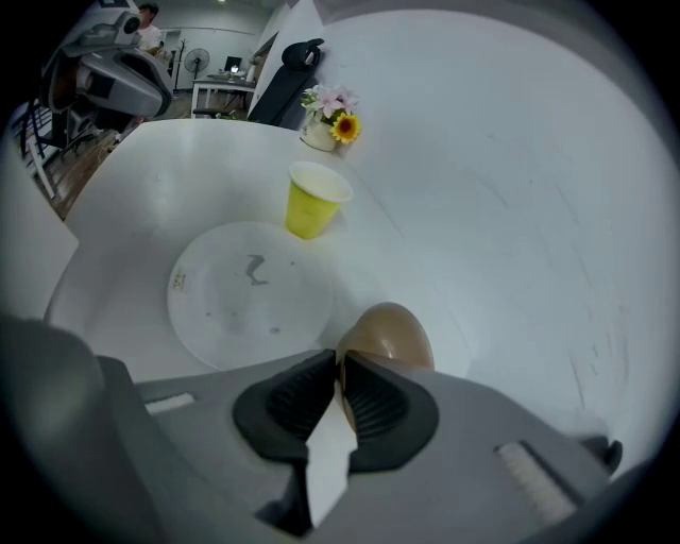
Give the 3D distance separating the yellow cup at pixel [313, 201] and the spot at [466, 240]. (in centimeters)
approximately 26.9cm
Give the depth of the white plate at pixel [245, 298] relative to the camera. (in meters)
approximately 0.135m
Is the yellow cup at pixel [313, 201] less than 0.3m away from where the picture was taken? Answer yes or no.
yes
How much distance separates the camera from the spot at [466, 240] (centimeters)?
approximately 24.2cm
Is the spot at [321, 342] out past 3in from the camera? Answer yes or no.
yes
